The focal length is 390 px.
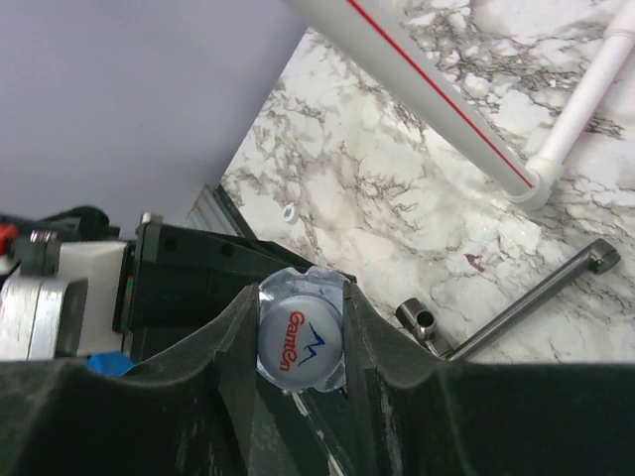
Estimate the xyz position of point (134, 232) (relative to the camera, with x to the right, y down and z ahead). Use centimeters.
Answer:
(-39.2, -1.7, 81.6)

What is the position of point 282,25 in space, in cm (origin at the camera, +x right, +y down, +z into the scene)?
(-7.1, -40.1, 71.8)

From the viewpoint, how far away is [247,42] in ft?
2.314

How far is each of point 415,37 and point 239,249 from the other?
0.452 m

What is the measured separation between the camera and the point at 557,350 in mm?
346

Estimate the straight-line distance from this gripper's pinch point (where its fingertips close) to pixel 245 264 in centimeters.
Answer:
8.8

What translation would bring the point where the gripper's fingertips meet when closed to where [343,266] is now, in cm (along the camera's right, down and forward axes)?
(3.8, 1.6, 38.7)

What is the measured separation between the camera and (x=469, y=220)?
0.426 meters

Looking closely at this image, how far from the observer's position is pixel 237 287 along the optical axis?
25.4 cm

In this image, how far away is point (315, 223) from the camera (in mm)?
590

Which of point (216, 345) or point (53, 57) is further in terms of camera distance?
point (53, 57)

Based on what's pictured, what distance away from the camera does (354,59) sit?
0.182 metres

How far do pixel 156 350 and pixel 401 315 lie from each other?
287 mm

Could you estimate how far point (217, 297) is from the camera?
245 mm

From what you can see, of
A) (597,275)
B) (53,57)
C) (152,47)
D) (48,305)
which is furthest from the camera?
(152,47)

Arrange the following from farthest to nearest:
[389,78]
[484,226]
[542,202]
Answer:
[484,226] > [542,202] > [389,78]

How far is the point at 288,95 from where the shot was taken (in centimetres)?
70.4

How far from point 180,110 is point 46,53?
0.211m

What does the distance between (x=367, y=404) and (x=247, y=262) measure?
0.504ft

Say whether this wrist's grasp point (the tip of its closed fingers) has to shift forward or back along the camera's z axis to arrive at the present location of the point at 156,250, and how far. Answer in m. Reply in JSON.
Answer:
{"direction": "forward", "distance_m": 0.055}

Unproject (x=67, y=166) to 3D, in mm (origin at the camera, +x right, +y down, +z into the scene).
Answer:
(-442, -131, 673)

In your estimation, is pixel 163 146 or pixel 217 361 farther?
pixel 163 146

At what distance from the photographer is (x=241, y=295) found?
0.130 metres

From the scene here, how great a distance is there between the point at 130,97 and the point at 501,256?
63.3 centimetres

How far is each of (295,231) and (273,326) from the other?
488mm

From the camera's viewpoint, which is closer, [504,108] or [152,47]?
[504,108]

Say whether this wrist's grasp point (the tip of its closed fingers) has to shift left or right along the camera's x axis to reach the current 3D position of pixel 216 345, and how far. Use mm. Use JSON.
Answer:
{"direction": "left", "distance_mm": 18}
